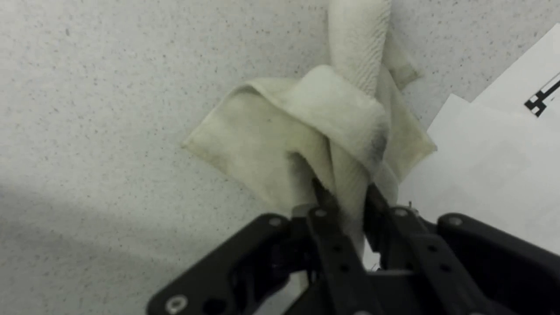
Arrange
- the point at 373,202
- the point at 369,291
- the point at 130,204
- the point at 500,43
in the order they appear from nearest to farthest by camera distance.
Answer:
the point at 369,291 → the point at 373,202 → the point at 500,43 → the point at 130,204

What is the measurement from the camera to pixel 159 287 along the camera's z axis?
0.970ft

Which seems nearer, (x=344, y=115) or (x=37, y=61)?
(x=344, y=115)

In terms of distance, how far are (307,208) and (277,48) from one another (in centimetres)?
12.6

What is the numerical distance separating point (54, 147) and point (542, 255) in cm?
30.8

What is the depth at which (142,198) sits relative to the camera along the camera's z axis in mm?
282

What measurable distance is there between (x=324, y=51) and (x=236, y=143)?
0.291ft

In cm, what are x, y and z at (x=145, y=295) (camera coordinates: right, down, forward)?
(-12.1, 12.2, 28.5)

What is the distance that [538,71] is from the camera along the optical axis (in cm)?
22.4

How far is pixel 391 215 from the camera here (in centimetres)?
12.6

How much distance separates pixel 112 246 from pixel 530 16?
381mm

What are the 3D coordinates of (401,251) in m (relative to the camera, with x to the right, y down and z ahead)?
(0.040, 0.031, 0.108)

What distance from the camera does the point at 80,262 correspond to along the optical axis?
28.6 centimetres

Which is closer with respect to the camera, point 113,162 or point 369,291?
point 369,291

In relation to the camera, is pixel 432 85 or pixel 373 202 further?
pixel 432 85

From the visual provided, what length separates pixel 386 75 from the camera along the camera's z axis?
22.2cm

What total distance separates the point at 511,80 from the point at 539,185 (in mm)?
105

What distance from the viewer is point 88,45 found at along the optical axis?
8.57 inches

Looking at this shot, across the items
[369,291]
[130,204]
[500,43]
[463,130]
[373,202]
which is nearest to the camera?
[369,291]

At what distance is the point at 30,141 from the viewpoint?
0.253 metres

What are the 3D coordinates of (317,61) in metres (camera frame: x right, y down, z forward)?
(0.025, -0.067, 0.223)

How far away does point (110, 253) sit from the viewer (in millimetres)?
302

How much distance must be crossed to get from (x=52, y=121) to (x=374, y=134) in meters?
0.239
